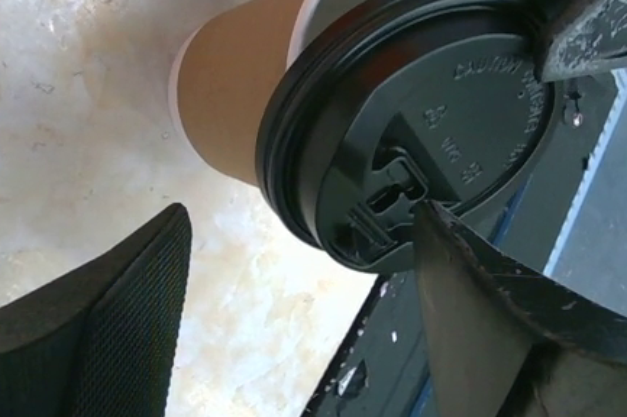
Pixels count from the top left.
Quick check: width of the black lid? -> Roughly 3.2 inches
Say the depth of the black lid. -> Roughly 5.9 inches
